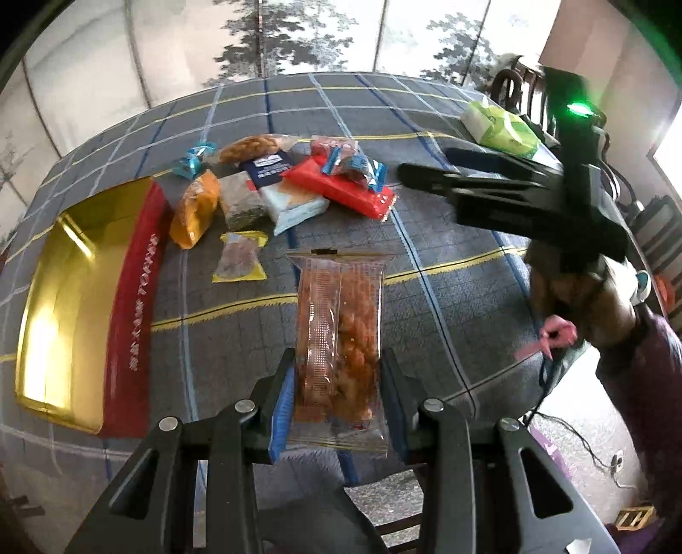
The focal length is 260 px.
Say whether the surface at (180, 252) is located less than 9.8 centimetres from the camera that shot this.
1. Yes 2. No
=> 2.
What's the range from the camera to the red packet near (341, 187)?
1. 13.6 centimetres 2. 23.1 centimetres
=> 2.
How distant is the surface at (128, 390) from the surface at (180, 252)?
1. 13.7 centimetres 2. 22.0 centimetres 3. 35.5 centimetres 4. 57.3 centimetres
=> 1.
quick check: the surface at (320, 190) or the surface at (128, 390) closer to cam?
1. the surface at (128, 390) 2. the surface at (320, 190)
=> 1.
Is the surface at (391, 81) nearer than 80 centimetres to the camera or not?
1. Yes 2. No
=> 1.
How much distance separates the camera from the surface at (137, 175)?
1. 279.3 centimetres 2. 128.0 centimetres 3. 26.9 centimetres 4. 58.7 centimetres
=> 3.
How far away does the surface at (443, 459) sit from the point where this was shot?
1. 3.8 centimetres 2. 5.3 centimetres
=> 2.
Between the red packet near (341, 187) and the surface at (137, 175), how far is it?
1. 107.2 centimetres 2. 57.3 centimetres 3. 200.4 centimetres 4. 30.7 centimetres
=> 4.
